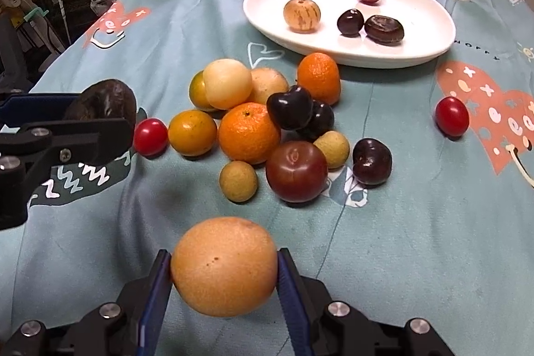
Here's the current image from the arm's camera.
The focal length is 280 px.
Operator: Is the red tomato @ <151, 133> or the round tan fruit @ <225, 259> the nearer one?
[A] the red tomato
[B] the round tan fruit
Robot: [B]
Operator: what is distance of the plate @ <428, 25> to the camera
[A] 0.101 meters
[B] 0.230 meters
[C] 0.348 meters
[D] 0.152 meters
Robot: [B]
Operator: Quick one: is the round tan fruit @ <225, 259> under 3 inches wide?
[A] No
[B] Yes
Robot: [B]
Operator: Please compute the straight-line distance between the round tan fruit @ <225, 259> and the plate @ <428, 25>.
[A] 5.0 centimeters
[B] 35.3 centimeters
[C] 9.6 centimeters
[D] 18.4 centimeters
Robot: [B]
